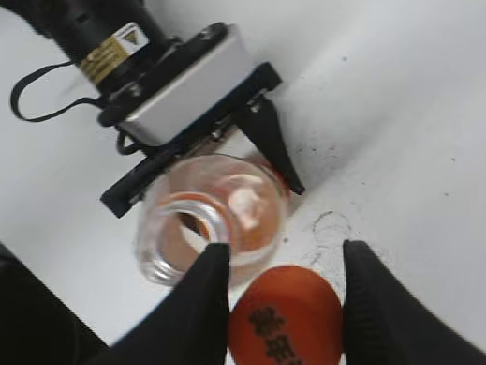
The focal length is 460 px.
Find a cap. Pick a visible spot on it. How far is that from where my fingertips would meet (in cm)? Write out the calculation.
Where the fingertips would meet: at (287, 280), depth ≈ 12.1 cm
Cap: at (286, 329), depth ≈ 10.4 cm
Ahead = object depth − fingertip depth = 10.4 − 12.1 = -1.7 cm
Right of the fingertips ≈ 0.0 cm
Down from the fingertips ≈ 0.7 cm
Total distance = √(ahead² + right² + down²) = √((-1.7)² + 0.0² + 0.7²) = 1.8 cm
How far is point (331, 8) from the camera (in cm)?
36.3
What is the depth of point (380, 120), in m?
0.365
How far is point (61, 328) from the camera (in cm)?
48.0
